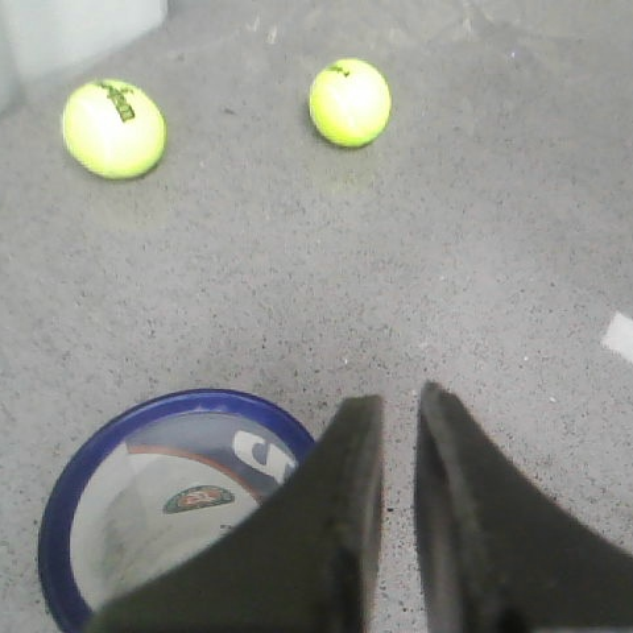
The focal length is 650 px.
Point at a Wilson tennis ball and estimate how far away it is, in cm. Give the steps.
Pixel: (114, 125)
Opposite edges: (114, 79), (114, 178)
Size in pixels = 178 - 79 = 99 px
Physical size ≈ 6.8 cm
Depth = focal length * physical size / size in pixels = 650 * 6.8 / 99 = 44.6 cm
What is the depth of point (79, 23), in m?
0.534
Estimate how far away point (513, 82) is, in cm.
64.9
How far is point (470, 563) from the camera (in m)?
0.071
